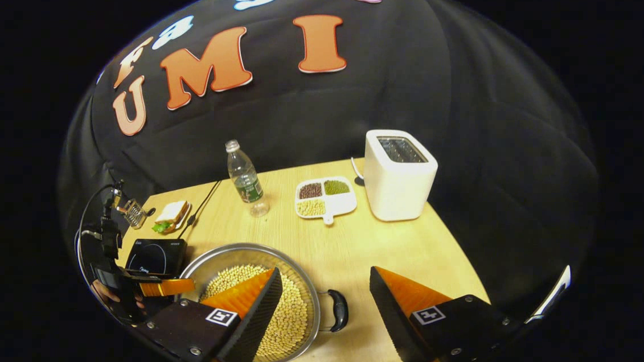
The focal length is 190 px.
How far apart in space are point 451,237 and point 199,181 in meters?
0.84

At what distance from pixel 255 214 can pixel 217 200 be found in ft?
0.57

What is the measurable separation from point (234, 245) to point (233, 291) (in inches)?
7.86

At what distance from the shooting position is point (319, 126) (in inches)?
22.13

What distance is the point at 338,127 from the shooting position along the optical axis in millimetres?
571

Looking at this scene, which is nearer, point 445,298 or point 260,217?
point 445,298

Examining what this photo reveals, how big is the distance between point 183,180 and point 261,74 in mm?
548

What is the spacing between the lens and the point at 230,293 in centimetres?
8.9

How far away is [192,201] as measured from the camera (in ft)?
1.58

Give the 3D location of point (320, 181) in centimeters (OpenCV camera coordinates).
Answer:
(-0.5, 0.1, 49.2)

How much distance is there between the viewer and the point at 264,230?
0.37 m

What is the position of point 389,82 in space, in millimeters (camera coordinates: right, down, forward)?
(221, -375, 492)

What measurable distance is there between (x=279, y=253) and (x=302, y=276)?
2.28 inches

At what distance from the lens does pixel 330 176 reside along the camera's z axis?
1.754 ft

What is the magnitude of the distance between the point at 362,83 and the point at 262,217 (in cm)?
52.8

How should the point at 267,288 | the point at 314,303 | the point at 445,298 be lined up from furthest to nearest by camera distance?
1. the point at 314,303
2. the point at 267,288
3. the point at 445,298

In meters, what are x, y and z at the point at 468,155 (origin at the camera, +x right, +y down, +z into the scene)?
(0.596, -0.134, 0.556)

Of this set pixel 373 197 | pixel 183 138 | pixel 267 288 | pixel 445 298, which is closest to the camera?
pixel 445 298

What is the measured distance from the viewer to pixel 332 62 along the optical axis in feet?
1.43

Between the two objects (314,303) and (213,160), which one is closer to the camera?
(314,303)

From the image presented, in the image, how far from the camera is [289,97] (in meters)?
0.49

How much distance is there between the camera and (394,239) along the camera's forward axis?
1.058 feet

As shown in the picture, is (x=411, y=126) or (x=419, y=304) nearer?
(x=419, y=304)
